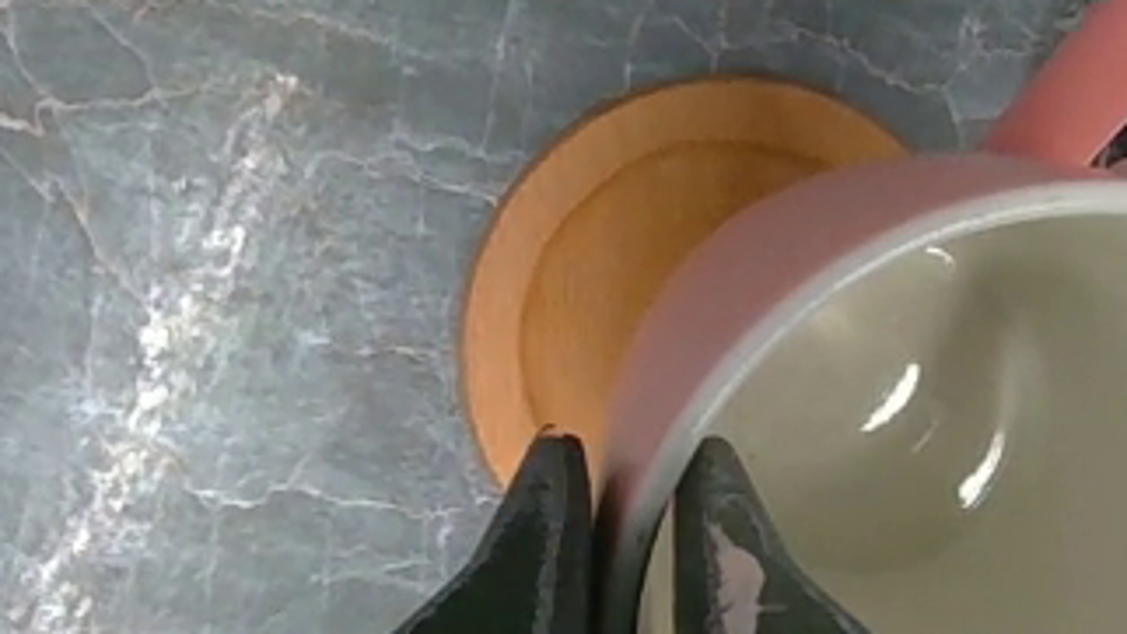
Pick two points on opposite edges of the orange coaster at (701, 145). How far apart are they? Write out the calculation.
Real size ≈ 7.7 cm
Edge pixels: (470, 410), (788, 85)
Size in the image = √((788 - 470)² + (410 - 85)²) = 455 px
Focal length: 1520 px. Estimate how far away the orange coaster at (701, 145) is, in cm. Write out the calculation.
Distance from the camera = focal length · real size / size in the image = 1520 · 7.7 / 455 = 25.7 cm
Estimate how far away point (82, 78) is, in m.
0.25
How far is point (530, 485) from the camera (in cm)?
12.9
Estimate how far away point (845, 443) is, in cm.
20.5
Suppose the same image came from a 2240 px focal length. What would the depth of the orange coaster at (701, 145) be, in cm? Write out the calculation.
Distance from the camera = focal length · real size / size in the image = 2240 · 7.7 / 455 = 37.9 cm
